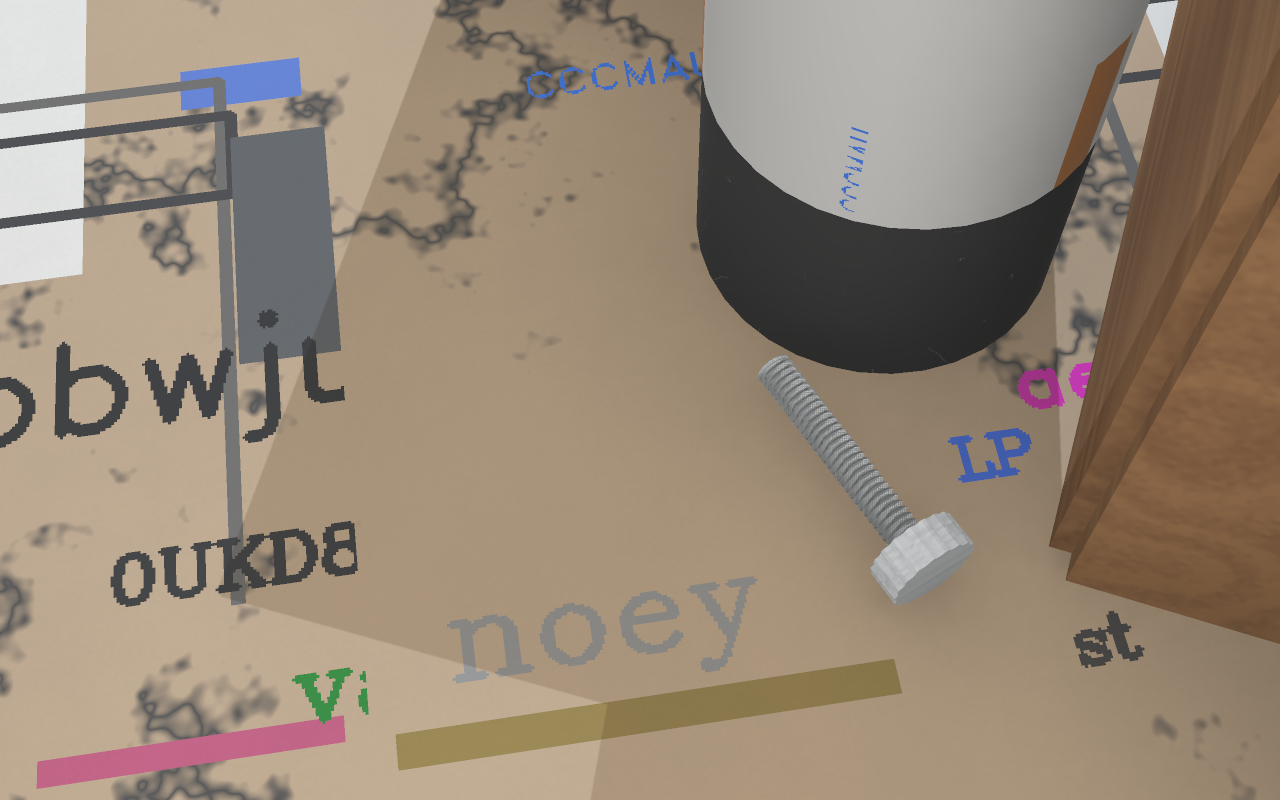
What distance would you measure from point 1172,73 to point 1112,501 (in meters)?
0.09

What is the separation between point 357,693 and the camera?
0.24m

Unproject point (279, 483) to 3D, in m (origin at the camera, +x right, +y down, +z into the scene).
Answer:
(-0.056, 0.013, 0.252)

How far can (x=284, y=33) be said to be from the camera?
0.974ft

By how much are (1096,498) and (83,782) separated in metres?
0.15

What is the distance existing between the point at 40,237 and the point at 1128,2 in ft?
0.59

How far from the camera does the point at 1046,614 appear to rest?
0.789 ft

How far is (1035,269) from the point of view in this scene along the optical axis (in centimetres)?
25.1

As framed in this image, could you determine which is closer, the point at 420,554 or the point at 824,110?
the point at 824,110

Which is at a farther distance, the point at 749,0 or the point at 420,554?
the point at 420,554

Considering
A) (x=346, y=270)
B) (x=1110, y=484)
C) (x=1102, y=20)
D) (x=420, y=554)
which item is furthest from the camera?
(x=346, y=270)

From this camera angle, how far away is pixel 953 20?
189 mm

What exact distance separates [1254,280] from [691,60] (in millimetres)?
142

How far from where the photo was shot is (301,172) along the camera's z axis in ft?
0.92

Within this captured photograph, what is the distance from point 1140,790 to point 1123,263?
0.08 m

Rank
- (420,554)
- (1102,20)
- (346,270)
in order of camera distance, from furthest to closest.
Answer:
(346,270)
(420,554)
(1102,20)

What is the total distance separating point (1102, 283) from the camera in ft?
0.88

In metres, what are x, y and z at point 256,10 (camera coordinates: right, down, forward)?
(-0.070, -0.072, 0.300)

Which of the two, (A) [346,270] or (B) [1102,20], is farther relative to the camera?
(A) [346,270]

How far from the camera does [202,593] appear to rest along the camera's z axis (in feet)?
0.80

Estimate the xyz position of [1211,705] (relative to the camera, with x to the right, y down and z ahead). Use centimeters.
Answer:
(8.2, 4.4, 23.3)

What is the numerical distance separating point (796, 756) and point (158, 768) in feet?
0.30

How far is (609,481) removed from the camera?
0.826 feet
